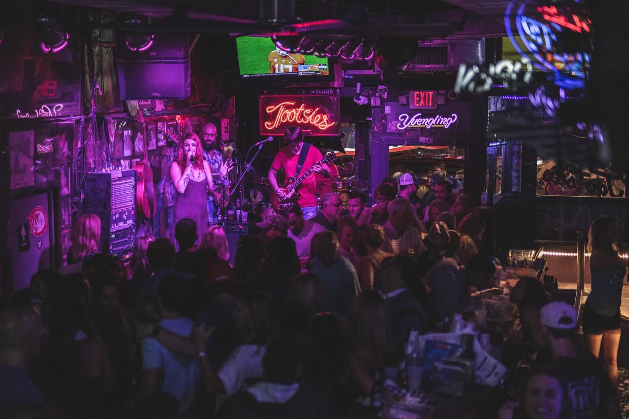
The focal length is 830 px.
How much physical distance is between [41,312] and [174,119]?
6327 mm

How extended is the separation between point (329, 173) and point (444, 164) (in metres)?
4.26

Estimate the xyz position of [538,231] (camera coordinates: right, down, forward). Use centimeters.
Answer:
(359, 35, 1344)

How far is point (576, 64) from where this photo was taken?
592 cm

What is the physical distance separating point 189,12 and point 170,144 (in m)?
4.04

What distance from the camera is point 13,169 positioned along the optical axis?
7069mm

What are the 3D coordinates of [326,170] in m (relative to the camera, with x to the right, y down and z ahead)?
(0.17, -0.57, 12.26)

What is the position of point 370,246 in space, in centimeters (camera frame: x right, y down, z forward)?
(46, 30, 674)

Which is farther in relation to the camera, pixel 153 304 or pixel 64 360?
pixel 153 304

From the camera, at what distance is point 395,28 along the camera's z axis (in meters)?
4.21

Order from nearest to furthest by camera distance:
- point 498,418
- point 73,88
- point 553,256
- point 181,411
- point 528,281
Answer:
point 498,418, point 181,411, point 528,281, point 73,88, point 553,256

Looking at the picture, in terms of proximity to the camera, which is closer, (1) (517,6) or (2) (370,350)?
(2) (370,350)

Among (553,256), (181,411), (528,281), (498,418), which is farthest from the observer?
(553,256)

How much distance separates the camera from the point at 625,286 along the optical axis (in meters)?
12.1

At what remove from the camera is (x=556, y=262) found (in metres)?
11.6

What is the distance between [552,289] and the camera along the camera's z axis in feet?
25.9

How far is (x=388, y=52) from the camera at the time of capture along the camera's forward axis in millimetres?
8907

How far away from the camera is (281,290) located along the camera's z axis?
18.0 ft

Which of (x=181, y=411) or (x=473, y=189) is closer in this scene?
(x=181, y=411)

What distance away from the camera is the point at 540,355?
4887 mm

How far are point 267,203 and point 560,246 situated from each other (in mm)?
4341

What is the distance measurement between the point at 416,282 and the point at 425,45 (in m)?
7.43

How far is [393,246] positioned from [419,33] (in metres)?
3.67
